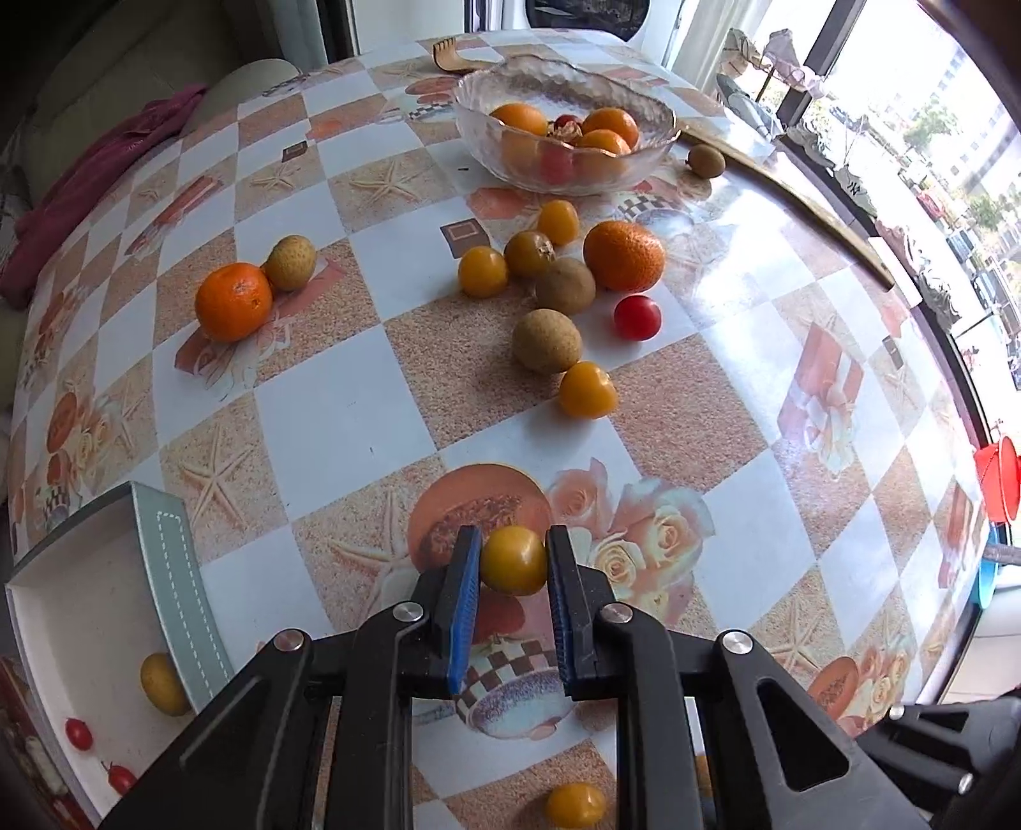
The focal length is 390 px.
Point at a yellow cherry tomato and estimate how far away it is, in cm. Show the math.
Position in the image: (514, 560)
Opposite edges: (513, 525), (513, 595)
Apparent span = 595 - 525 = 70 px
Actual span ≈ 2.2 cm
Distance = focal length · actual span / apparent span = 390 · 2.2 / 70 = 12.3 cm
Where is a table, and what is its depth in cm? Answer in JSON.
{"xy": [358, 415], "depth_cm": 14.7}
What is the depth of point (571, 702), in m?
0.121
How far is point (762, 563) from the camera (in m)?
0.140
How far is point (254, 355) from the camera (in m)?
0.152
